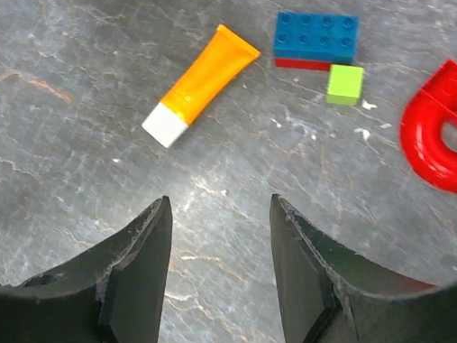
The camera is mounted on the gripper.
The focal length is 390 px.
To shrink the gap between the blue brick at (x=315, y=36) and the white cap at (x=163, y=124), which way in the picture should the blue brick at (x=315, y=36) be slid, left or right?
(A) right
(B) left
(B)
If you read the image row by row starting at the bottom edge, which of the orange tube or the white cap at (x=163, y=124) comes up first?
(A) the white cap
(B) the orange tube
(A)
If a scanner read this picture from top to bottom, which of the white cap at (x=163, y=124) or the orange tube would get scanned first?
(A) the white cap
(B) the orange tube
(B)
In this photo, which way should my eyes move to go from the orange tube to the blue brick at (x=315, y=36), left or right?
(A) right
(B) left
(A)
